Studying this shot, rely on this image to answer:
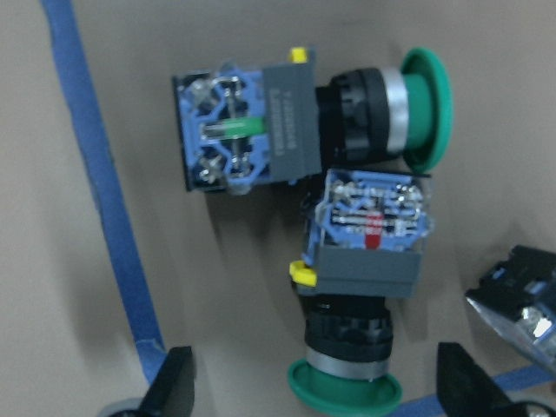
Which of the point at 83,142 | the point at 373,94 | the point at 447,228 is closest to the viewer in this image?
the point at 373,94

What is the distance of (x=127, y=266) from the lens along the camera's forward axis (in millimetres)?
144

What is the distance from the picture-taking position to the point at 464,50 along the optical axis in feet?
0.486

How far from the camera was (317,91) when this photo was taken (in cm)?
11.9

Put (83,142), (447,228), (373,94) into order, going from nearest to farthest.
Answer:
(373,94), (83,142), (447,228)

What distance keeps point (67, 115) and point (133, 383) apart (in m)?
0.099

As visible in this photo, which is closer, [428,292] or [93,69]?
[93,69]

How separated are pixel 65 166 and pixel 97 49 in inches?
1.59

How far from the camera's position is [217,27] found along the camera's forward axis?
137 millimetres

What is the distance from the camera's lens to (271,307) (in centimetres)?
15.2

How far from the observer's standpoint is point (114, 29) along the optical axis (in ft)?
0.437

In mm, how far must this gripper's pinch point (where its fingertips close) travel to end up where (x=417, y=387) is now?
46

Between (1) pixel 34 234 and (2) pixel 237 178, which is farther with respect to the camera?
(1) pixel 34 234

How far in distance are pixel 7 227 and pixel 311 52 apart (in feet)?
0.382

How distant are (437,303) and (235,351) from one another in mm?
82

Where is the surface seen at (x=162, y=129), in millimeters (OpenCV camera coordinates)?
(-41, -28, 139)

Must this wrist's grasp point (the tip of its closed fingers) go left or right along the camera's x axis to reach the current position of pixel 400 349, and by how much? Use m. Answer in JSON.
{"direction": "right", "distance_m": 0.036}

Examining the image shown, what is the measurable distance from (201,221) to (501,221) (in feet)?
0.384

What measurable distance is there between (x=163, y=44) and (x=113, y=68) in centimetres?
1.9

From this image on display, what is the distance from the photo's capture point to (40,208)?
5.43 inches

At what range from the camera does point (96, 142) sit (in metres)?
0.137

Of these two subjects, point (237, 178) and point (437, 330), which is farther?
point (437, 330)

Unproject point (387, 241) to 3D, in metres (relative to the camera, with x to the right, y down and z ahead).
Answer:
(0.033, 0.010, 0.124)

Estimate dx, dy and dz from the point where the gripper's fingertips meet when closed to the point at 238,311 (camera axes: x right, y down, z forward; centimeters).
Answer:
(-2.8, -1.9, -0.9)

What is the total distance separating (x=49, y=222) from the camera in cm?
13.9

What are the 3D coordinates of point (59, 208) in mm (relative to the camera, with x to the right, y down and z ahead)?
(-76, -1, 139)
